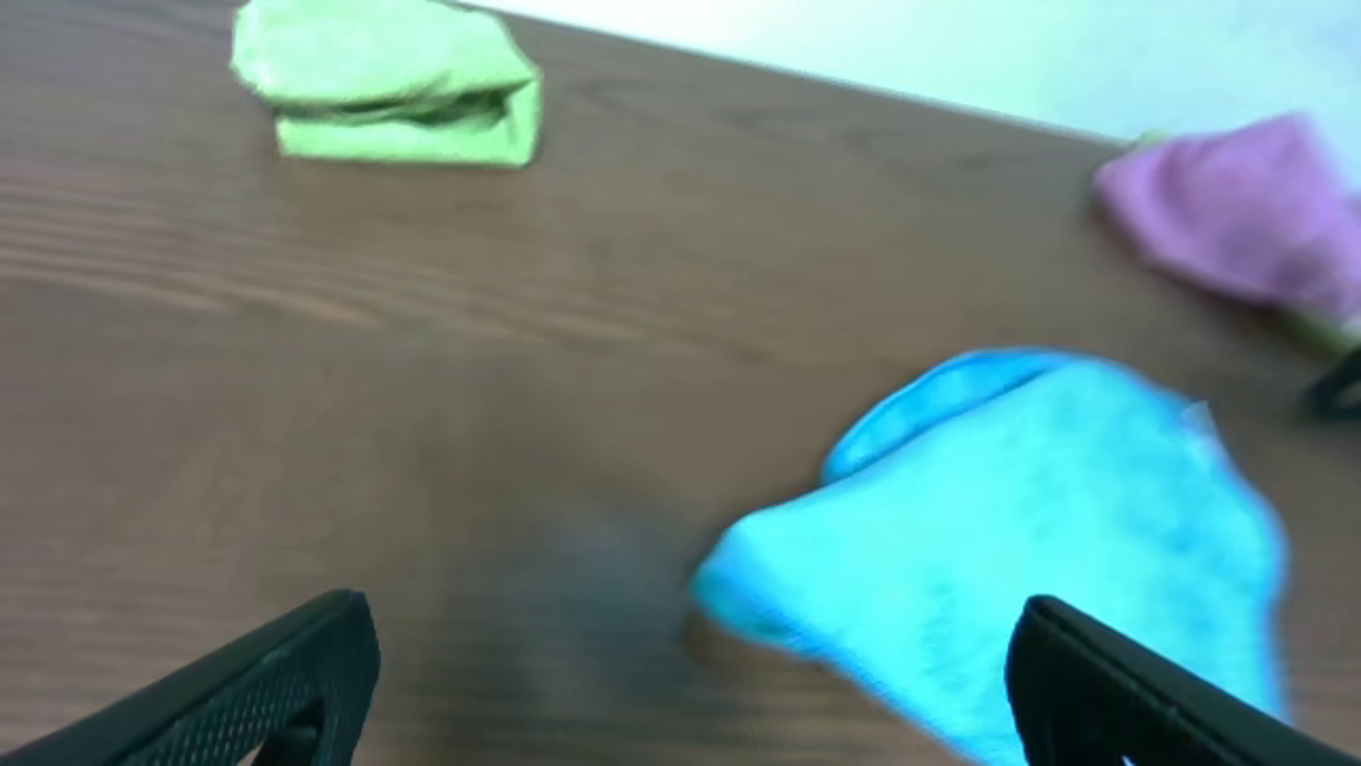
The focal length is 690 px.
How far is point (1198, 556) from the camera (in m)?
0.334
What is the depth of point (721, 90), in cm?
53.6
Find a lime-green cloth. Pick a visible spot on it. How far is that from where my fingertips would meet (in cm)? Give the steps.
Where the fingertips would meet: pixel (677, 628), depth ≈ 9.5 cm
Lime-green cloth: pixel (398, 81), depth ≈ 34.6 cm
Forward = object depth − fingertip depth = 34.6 − 9.5 = 25.1 cm
Right of the fingertips ≈ -14.3 cm
Down from the fingertips ≈ -18.6 cm
Distance = √(forward² + right² + down²) = √(25.1² + (-14.3)² + (-18.6)²) = 34.4 cm
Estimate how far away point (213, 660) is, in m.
0.071
